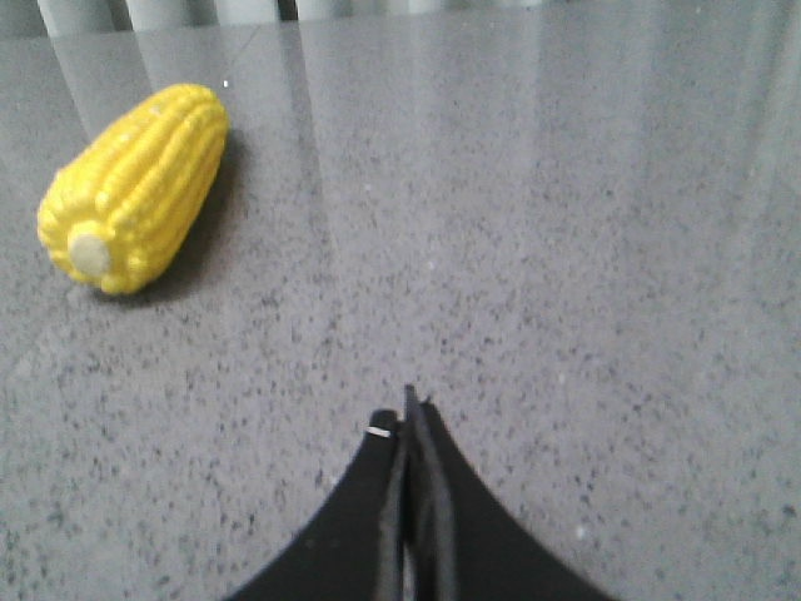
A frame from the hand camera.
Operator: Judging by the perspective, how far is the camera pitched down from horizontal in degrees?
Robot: 36
